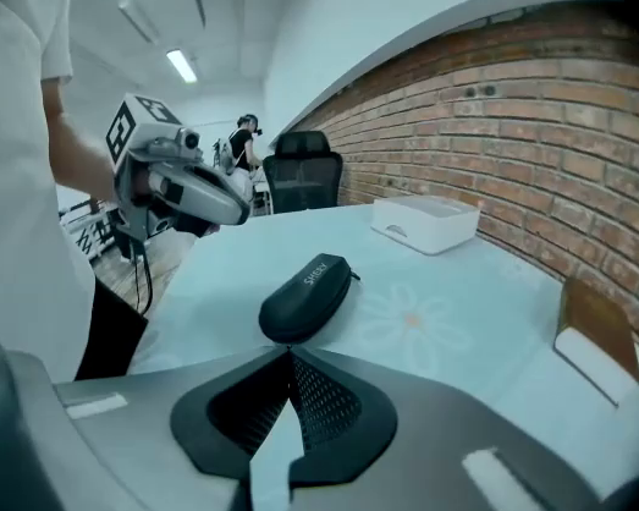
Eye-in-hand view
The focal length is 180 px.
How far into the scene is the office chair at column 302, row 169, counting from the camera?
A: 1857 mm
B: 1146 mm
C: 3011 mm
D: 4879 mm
B
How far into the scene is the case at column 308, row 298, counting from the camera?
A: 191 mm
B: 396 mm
A
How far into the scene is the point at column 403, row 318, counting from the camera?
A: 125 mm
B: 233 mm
B
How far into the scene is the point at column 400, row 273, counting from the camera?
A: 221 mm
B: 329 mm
B
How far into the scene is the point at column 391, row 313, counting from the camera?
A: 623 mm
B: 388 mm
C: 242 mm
C
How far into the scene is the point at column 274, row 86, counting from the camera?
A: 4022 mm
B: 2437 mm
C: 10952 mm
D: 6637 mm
B
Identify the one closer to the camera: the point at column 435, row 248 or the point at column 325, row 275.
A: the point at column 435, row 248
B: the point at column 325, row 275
B
